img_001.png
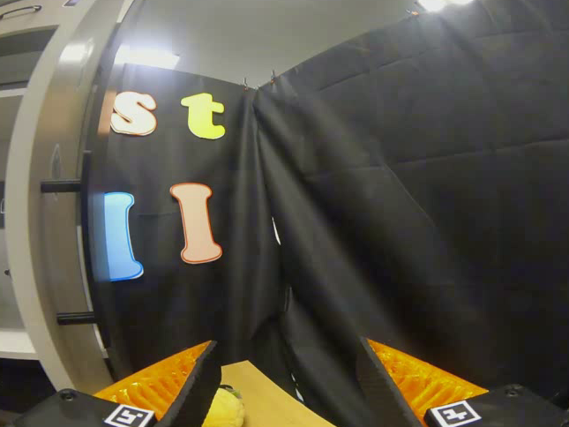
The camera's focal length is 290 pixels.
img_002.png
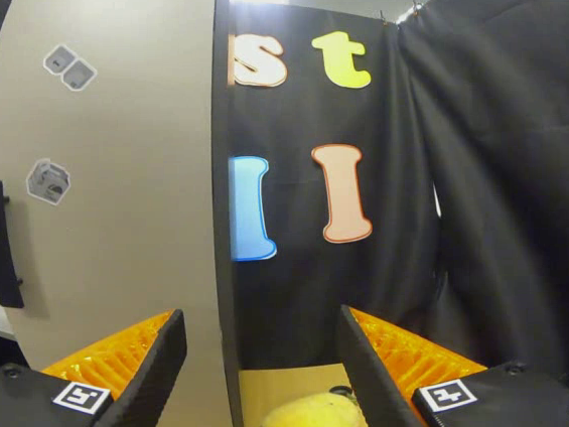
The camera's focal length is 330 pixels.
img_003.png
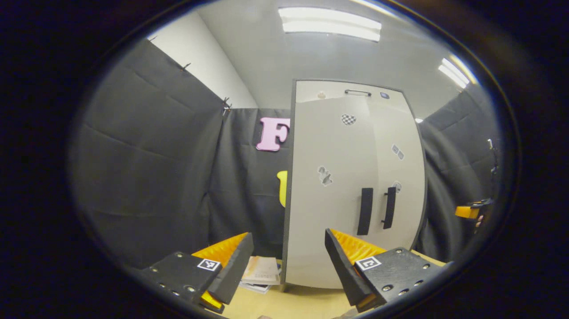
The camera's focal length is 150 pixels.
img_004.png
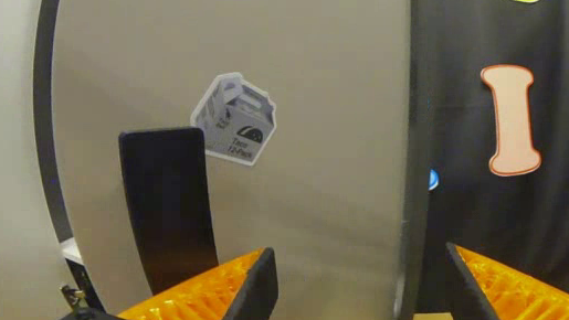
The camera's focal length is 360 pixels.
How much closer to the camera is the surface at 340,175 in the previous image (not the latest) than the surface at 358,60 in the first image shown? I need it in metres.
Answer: 0.413 m
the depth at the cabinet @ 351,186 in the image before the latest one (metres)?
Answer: 0.414 m
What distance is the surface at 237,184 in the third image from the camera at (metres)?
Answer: 0.996 m
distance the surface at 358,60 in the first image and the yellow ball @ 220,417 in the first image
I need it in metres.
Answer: 1.262 m
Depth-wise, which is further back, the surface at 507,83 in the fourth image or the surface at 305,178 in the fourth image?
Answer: The surface at 507,83 in the fourth image
